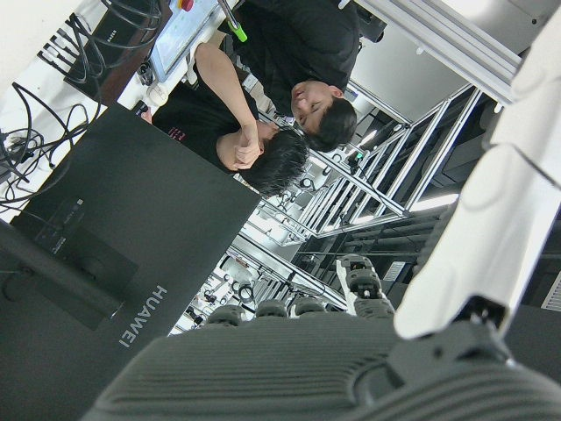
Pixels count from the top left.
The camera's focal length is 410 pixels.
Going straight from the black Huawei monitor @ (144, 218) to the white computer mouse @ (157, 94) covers 538 millimeters.
